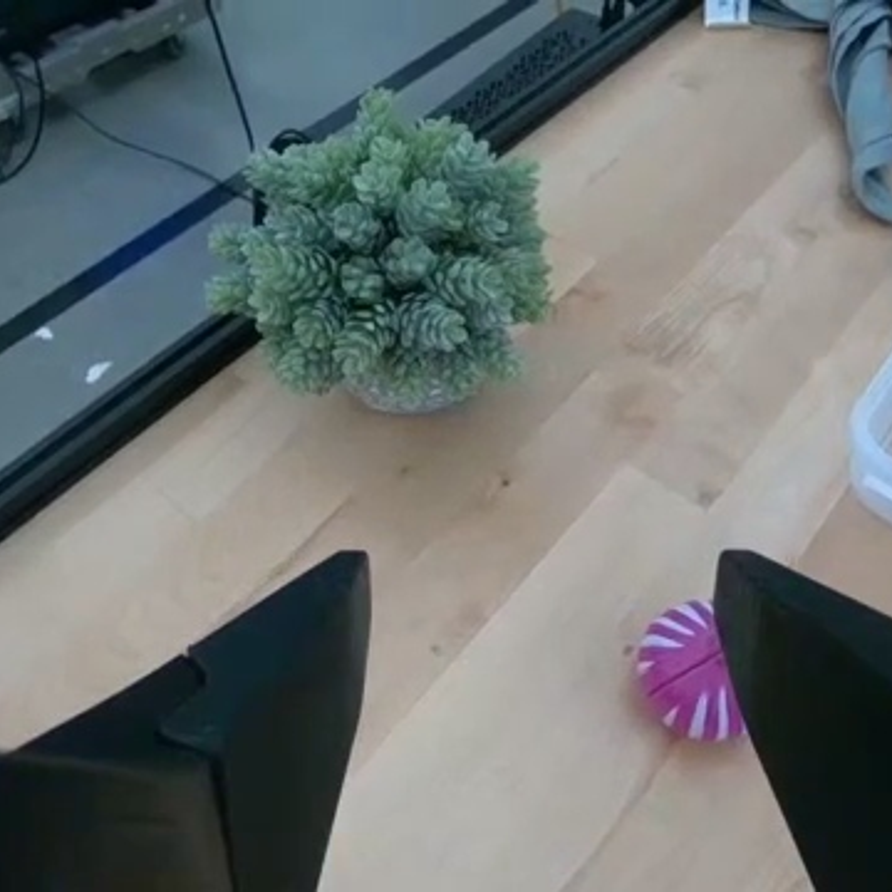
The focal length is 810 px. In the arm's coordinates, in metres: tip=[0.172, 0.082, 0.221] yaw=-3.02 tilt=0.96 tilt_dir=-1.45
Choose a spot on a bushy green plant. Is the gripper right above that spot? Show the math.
Bushy green plant: pixel (385, 276)
Where the gripper would land: (504, 863)
Offset right in the image ≈ -0.047 m
Offset up in the image ≈ 0.198 m
Image right, in the arm's axes = (cos(yaw), sin(yaw)) = (cos(-3.02), sin(-3.02)) = (-0.993, -0.121)
Image up, in the arm's axes = (-sin(yaw), cos(yaw)) = (0.121, -0.993)
Move = offset right × image right + offset up × image up = -0.047 × (-0.993, -0.121) + 0.198 × (0.121, -0.993) = (0.071, -0.191) m
Goal = tip + move = (0.172, 0.082) + (0.071, -0.191) = (0.243, -0.109) m
Length of the move = √(0.071² + (-0.191)²) = 0.204 m
Lined up (within 0.02 m)? 0.204 ≥ 0.02, so no
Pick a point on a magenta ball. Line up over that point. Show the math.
Magenta ball: pixel (682, 677)
Where the gripper would land: (504, 863)
Offset right in the image ≈ 0.069 m
Offset up in the image ≈ 0.059 m
Image right, in the arm's axes = (cos(yaw), sin(yaw)) = (cos(-3.02), sin(-3.02)) = (-0.993, -0.121)
Image up, in the arm's axes = (-sin(yaw), cos(yaw)) = (0.121, -0.993)
Move = offset right × image right + offset up × image up = 0.069 × (-0.993, -0.121) + 0.059 × (0.121, -0.993) = (-0.061, -0.067) m
Goal = tip + move = (0.172, 0.082) + (-0.061, -0.067) = (0.111, 0.015) m
Length of the move = √((-0.061)² + (-0.067)²) = 0.091 m
Lined up before the move (within 0.02 m)? 0.091 ≥ 0.02, so no
